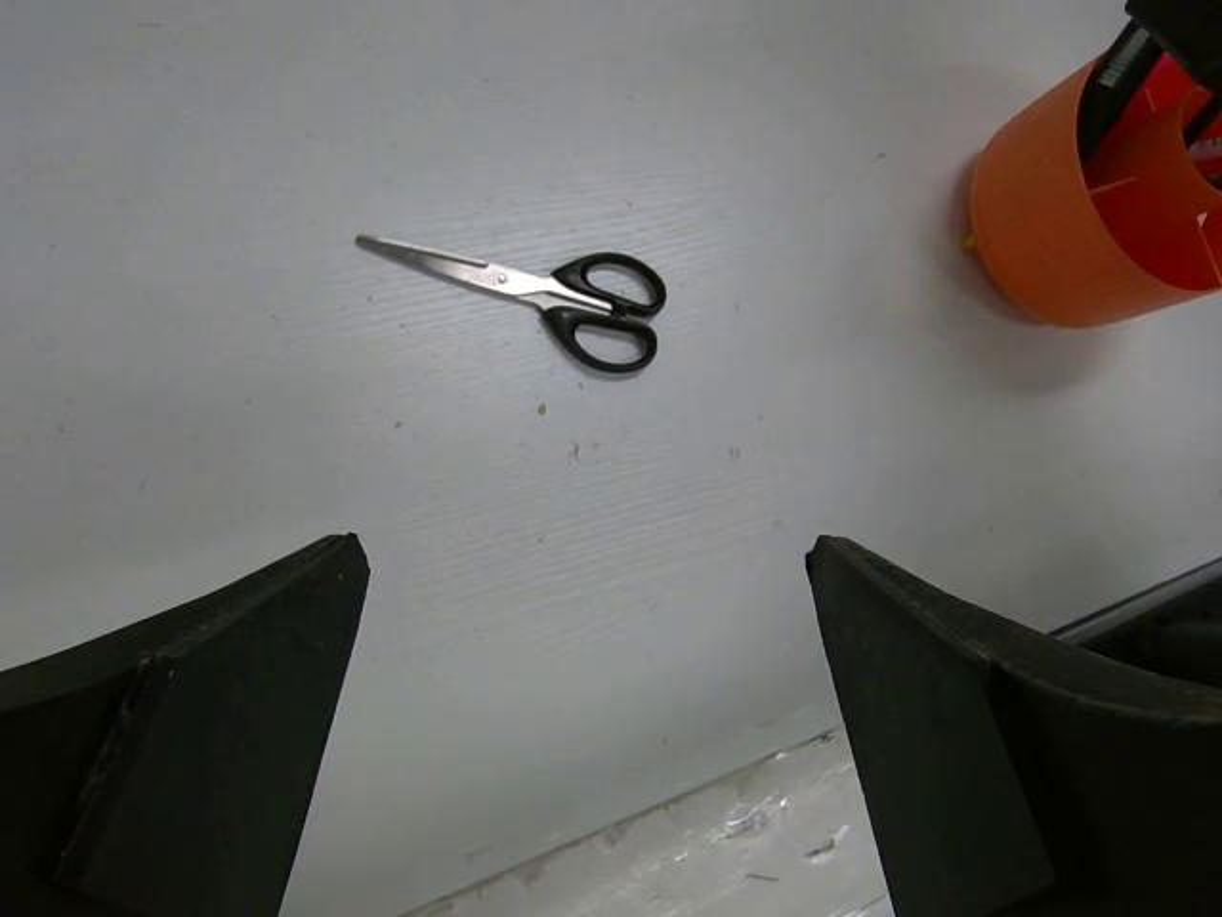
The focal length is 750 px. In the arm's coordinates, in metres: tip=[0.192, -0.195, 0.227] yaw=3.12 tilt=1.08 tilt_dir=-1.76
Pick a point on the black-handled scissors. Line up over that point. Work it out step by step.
Black-handled scissors: pixel (592, 306)
Spot straight below the gripper: (463, 577)
Error right in the image: about 0.061 m
Error up in the image: about 0.139 m
Image right, in the arm's axes = (cos(yaw), sin(yaw)) = (cos(3.12), sin(3.12)) = (-1.000, 0.022)
Image up, in the arm's axes = (-sin(yaw), cos(yaw)) = (-0.022, -1.000)
Move = error right * image right + error up * image up = 0.061 * (-1.000, 0.022) + 0.139 * (-0.022, -1.000) = (-0.064, -0.138) m
New position = tip + move = (0.192, -0.195) + (-0.064, -0.138) = (0.128, -0.333) m
Length of the move = sqrt((-0.064)^2 + (-0.138)^2) = 0.152 m
Lined up before the move (within 0.02 m)? 0.152 >= 0.02, so no
